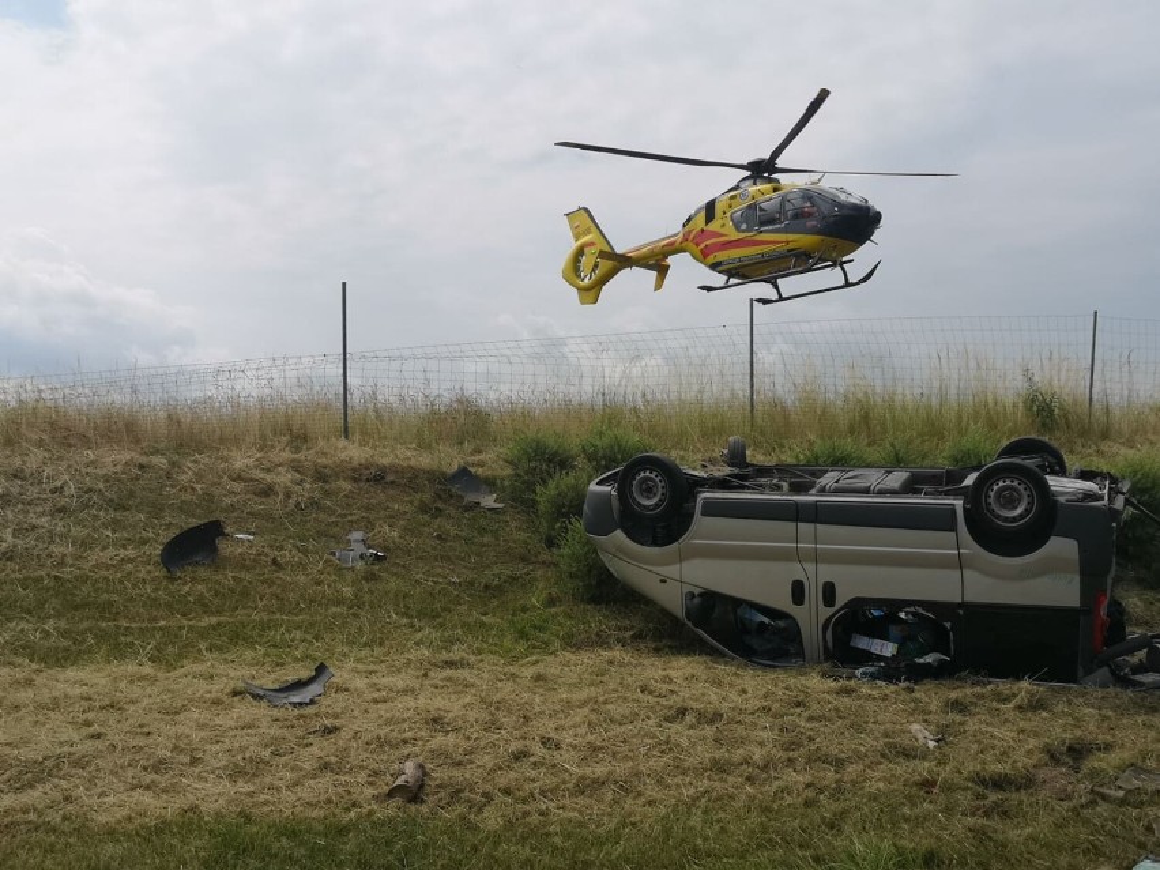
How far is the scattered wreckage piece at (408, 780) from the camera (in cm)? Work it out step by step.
Opposite edges: (415, 759), (391, 800)
Real size ≈ 22.0 cm
Size in the image = sqrt((415 - 391)^2 + (800 - 759)^2) = 48 px
Focal length ≈ 1050 px
Depth = focal length * real size / size in the image = 1050 * 22.0 / 48 = 481.2 cm
